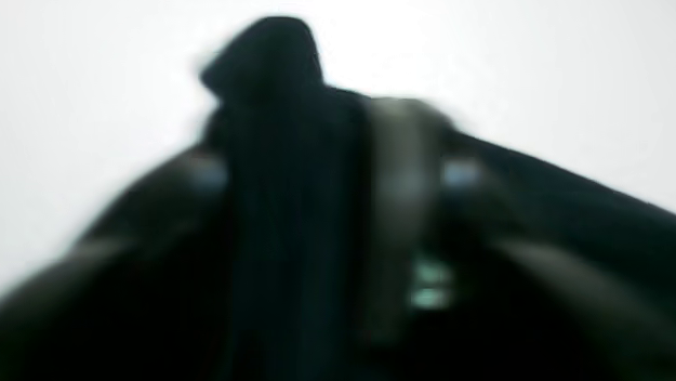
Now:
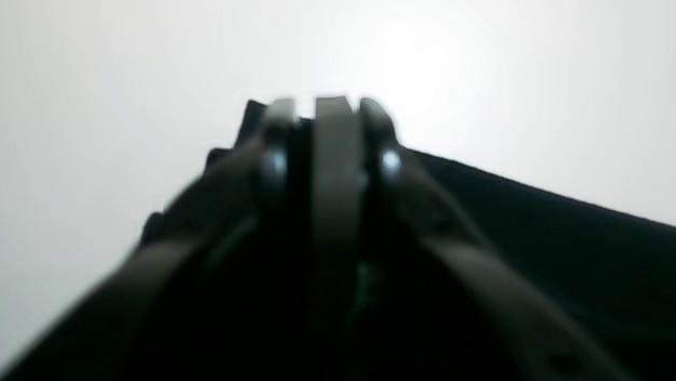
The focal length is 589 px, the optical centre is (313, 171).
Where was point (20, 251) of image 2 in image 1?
out of view
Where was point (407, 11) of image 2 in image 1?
out of view
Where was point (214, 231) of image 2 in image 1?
on the gripper
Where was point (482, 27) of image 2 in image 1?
out of view
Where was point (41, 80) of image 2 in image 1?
out of view
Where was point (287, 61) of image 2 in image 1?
out of view
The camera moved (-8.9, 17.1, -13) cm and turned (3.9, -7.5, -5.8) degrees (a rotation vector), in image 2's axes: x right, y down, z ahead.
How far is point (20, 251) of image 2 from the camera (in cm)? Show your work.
In image 1: out of view, so can't triangulate
Depth ≈ 19.2 cm
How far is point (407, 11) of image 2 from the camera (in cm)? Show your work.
In image 1: out of view, so can't triangulate
Depth ≈ 21.6 cm
